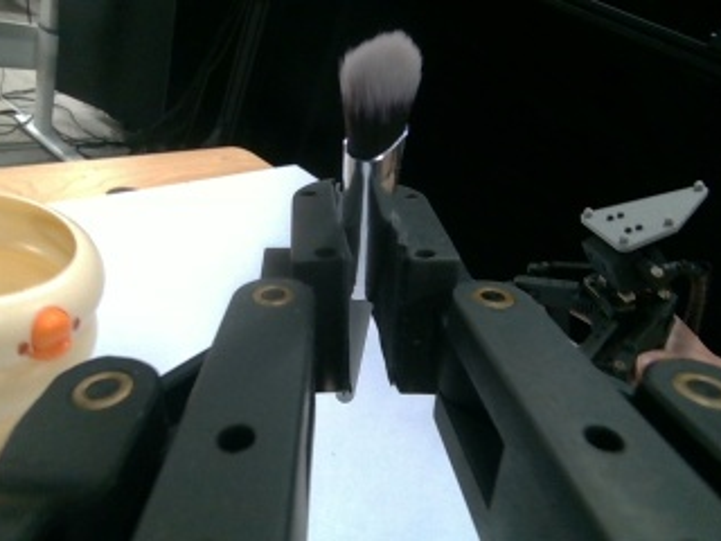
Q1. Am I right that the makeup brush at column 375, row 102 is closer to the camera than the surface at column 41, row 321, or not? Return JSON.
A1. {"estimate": true}

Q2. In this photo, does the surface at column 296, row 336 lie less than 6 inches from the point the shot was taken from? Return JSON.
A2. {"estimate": true}

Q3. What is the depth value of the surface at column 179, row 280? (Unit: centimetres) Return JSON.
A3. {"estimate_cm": 37.5}

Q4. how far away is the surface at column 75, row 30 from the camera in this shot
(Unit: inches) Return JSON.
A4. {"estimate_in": 68.8}

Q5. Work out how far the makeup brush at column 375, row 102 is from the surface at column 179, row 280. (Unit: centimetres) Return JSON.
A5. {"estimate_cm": 32.5}

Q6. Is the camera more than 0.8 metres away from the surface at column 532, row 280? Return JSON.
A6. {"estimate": false}

